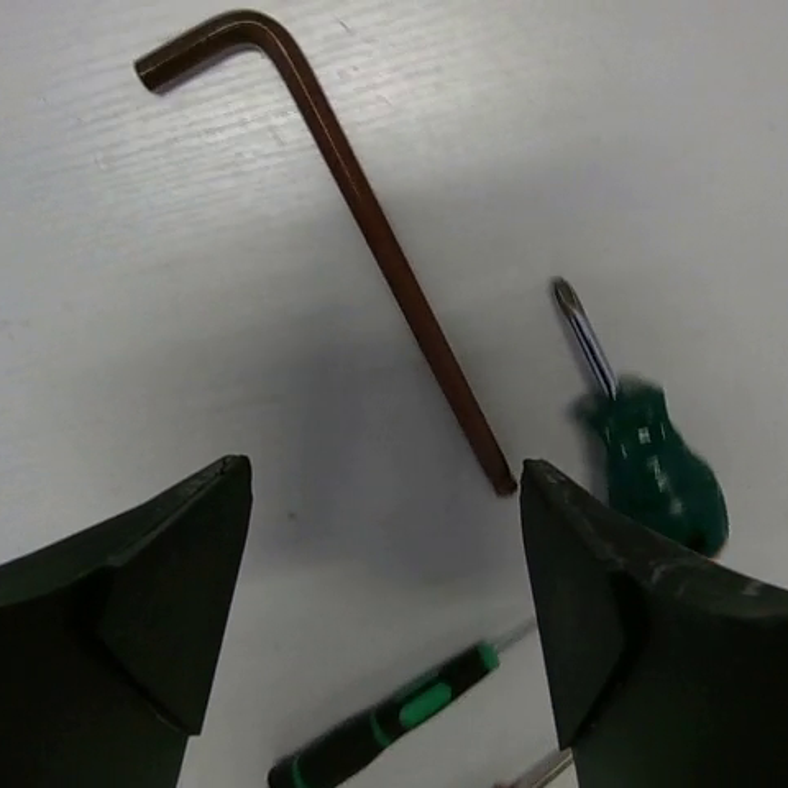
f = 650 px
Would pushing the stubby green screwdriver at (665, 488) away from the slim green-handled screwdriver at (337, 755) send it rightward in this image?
yes
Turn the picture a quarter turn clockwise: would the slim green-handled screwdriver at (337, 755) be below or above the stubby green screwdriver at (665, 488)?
above
